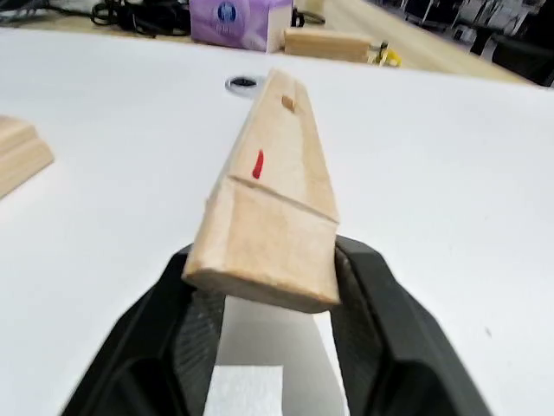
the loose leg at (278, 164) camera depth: 0.102 metres
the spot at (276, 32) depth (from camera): 0.370 metres
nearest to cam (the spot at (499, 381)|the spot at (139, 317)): the spot at (139, 317)
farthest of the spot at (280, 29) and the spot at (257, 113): the spot at (280, 29)
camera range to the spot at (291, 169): 0.104 metres
